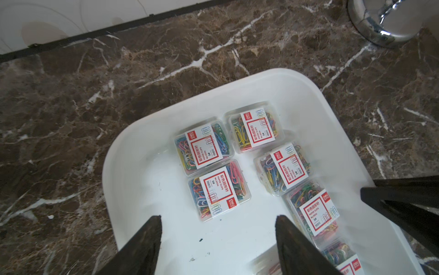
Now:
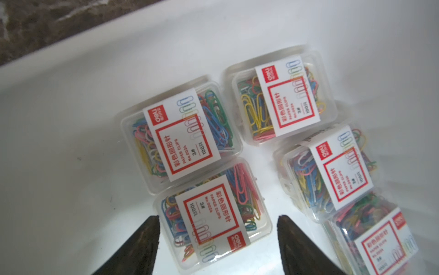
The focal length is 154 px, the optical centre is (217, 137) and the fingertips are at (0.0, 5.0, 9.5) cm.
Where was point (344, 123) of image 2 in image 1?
[290, 141]
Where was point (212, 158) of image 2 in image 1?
[218, 157]
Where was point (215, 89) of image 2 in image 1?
[220, 123]
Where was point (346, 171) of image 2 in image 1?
[291, 167]
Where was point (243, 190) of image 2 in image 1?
[235, 176]
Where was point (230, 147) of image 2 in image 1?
[228, 154]
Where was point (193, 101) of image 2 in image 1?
[209, 129]
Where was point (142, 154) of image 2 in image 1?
[180, 157]
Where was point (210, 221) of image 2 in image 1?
[217, 191]
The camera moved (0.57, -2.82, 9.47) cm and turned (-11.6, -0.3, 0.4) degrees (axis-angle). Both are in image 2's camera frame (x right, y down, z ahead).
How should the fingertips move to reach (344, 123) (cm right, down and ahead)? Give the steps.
Match in image 1: (290, 141)
Lens distortion: small
Without the rotation = (290, 141) rotated by (11.6, 0.3, -0.4) degrees = (292, 109)
Shift in x = 292 - 344 = -52 px
Pixels from centre = 292 - 217 = 75 px
Depth = (focal length × move right - pixels from centre × move ahead) / shift = (154 × 0.57 - 75 × 9.47) / (-52) = (87.78 - 710.25) / (-52) = -622.47 / (-52) = 12.0 cm
Right of the camera = (x - centre x) × depth / focal length = (344 - 217) × 12.0 / 154 = 9.9 cm
Down from the camera = (y - centre y) × depth / focal length = (123 - 137) × 12.0 / 154 = -1.1 cm
From the fingertips = (right, down, depth) - fingertips = (9.9, -1.1, 12.0) - (0.0, 5.0, 9.5) = (9.9, -6.1, 2.5) cm
Between the fingers? no
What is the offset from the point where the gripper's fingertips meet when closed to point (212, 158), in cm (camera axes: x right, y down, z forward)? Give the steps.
Match in image 1: (218, 157)
Lens distortion: small
Without the rotation = (218, 157) rotated by (11.6, 0.3, -0.4) degrees = (219, 126)
Shift in y = 126 - 158 = -32 px
Pixels from centre = 126 - 137 = -11 px
Depth = (focal length × move down - pixels from centre × move ahead) / shift = (154 × (-2.82) - (-11) × 9.47) / (-32) = (-434.28 - (-104.17)) / (-32) = -330.11 / (-32) = 10.3 cm
Right of the camera = (x - centre x) × depth / focal length = (212 - 217) × 10.3 / 154 = -0.3 cm
Down from the camera = (y - centre y) × depth / focal length = (158 - 137) × 10.3 / 154 = 1.4 cm
From the fingertips = (right, down, depth) - fingertips = (-0.3, 1.4, 10.3) - (0.0, 5.0, 9.5) = (-0.3, -3.6, 0.8) cm
Between the fingers? no
